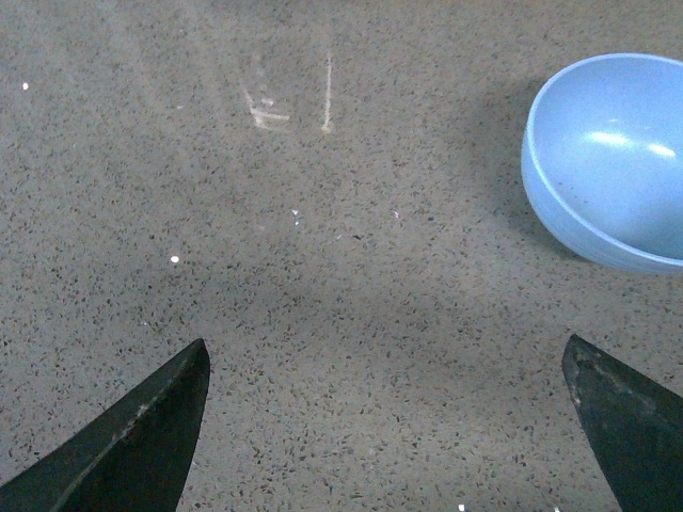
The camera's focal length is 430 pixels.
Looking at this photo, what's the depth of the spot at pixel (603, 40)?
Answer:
331 millimeters
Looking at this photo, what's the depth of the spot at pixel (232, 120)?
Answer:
300 millimeters
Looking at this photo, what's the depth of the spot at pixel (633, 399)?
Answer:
78 millimeters
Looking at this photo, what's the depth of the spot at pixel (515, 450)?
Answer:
216 millimeters
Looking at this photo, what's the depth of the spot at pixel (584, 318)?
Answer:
243 millimeters
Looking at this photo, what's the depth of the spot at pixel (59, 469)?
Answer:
61 millimeters
